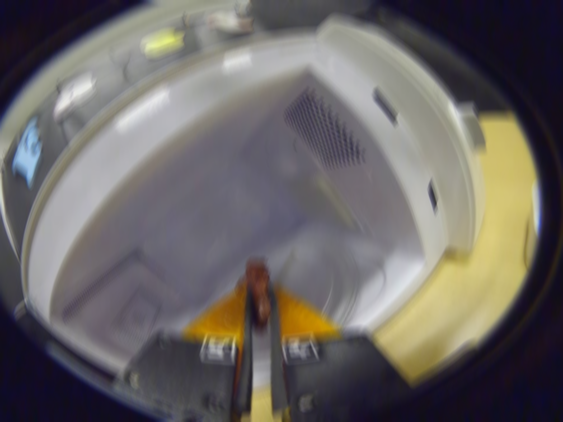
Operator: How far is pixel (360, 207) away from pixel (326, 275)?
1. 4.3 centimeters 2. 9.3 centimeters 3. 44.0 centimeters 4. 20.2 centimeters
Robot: 2. 9.3 centimeters
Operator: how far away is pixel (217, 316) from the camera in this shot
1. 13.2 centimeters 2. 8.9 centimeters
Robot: 2. 8.9 centimeters
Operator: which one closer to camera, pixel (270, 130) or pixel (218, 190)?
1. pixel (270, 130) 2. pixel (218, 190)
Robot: 1. pixel (270, 130)
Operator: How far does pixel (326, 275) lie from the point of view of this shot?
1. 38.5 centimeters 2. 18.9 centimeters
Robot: 2. 18.9 centimeters
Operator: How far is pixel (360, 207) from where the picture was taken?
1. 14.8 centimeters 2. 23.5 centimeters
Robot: 1. 14.8 centimeters
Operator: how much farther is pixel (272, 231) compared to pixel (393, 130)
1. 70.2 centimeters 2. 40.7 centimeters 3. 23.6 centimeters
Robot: 3. 23.6 centimeters
